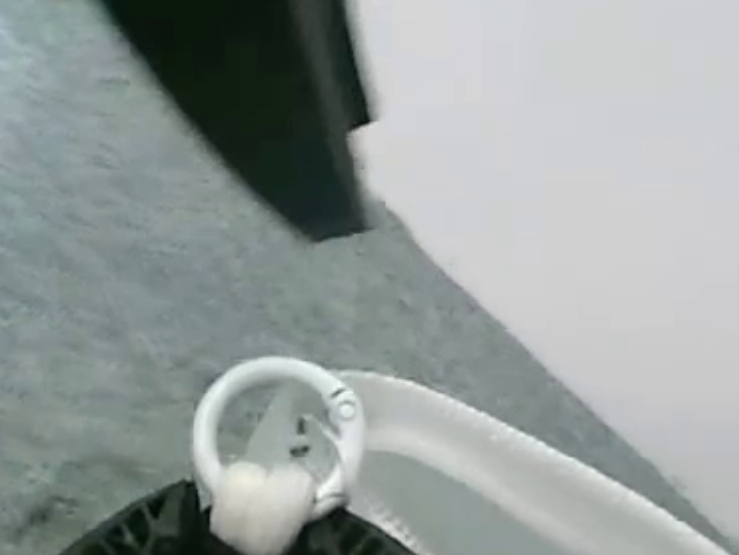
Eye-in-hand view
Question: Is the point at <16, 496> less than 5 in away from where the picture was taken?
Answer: No

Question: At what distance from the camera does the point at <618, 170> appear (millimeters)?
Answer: About 541 mm

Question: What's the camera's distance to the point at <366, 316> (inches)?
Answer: About 19.4 in

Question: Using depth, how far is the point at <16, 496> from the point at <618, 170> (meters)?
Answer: About 0.381 m

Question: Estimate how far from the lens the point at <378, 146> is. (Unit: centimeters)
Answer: About 63.3 cm

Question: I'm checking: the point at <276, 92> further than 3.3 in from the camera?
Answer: Yes

